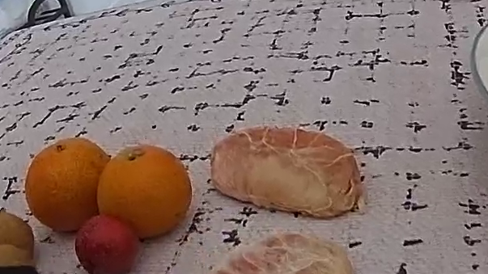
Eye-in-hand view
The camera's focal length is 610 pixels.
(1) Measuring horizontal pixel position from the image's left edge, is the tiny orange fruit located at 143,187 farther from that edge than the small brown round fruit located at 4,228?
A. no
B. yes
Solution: B.
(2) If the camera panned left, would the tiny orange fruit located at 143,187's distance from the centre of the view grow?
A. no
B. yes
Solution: A.
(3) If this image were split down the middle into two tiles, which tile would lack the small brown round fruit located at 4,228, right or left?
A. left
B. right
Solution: B.
